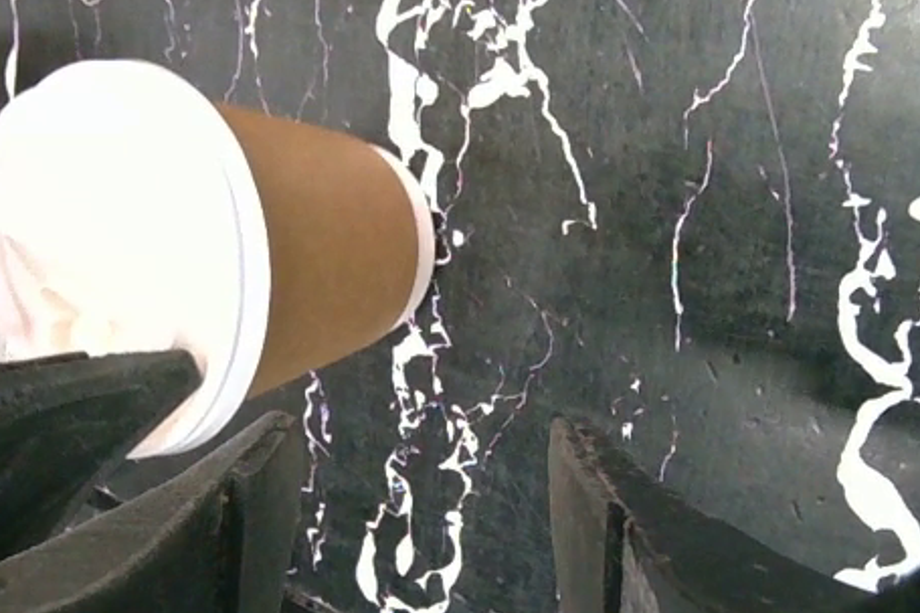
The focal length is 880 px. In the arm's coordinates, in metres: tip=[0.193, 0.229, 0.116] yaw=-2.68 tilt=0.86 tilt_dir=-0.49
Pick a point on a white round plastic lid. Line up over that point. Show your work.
White round plastic lid: at (114, 264)
Spot straight below the gripper: (644, 327)
Offset right in the picture ~ -0.080 m
Offset up in the picture ~ 0.023 m
Picture right, in the arm's axes = (cos(yaw), sin(yaw)) = (cos(-2.68), sin(-2.68)) = (-0.895, -0.445)
Picture up, in the arm's axes = (-sin(yaw), cos(yaw)) = (0.445, -0.895)
Move = offset right * picture right + offset up * picture up = -0.080 * (-0.895, -0.445) + 0.023 * (0.445, -0.895) = (0.082, 0.015) m
Target = tip + move = (0.193, 0.229) + (0.082, 0.015) = (0.275, 0.244) m
Distance to move = sqrt(0.082**2 + 0.015**2) = 0.083 m
Lined up already (within 0.02 m)? 0.083 >= 0.02, so no
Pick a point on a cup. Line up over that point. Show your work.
Cup: at (209, 229)
Spot straight below the gripper: (644, 327)
Offset right in the picture ~ -0.054 m
Offset up in the picture ~ 0.031 m
Picture right, in the arm's axes = (cos(yaw), sin(yaw)) = (cos(-2.68), sin(-2.68)) = (-0.895, -0.445)
Picture up, in the arm's axes = (-sin(yaw), cos(yaw)) = (0.445, -0.895)
Move = offset right * picture right + offset up * picture up = -0.054 * (-0.895, -0.445) + 0.031 * (0.445, -0.895) = (0.062, -0.004) m
Target = tip + move = (0.193, 0.229) + (0.062, -0.004) = (0.255, 0.225) m
Distance to move = sqrt(0.062**2 + (-0.004)**2) = 0.062 m
Lined up already (within 0.02 m)? 0.062 >= 0.02, so no
